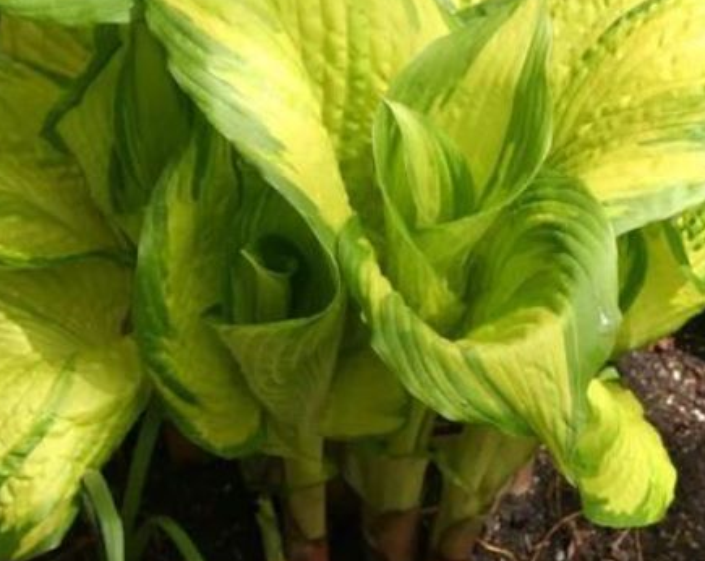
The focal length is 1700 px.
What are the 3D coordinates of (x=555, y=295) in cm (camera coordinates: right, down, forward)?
(11, 1, 91)

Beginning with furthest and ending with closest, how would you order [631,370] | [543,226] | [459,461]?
[631,370] → [459,461] → [543,226]

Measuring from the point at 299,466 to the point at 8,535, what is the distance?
224mm

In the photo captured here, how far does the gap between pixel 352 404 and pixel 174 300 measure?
0.47 feet

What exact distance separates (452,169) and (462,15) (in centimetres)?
12

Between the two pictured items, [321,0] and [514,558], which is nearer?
[321,0]

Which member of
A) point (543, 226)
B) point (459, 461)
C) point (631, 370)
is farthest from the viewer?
point (631, 370)

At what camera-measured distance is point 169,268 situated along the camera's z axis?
1.01m

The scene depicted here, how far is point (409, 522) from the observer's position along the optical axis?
1.27 m

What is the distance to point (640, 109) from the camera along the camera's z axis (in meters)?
1.01

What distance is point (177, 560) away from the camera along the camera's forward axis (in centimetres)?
132

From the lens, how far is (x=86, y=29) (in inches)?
45.8

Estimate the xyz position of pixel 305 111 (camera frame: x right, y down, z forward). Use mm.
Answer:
(-27, -96, 961)

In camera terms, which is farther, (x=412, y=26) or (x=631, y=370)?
(x=631, y=370)

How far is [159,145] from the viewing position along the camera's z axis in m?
1.08

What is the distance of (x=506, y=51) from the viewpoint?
0.99m

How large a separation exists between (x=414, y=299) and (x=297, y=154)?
0.13 metres

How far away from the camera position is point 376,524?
127 centimetres

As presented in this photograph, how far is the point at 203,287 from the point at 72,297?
0.14m

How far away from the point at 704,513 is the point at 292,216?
57 centimetres

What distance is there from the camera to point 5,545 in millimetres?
1028

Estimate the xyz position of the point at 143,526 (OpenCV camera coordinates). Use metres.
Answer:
(-0.15, 0.18, 1.25)

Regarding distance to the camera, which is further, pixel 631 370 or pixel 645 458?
pixel 631 370
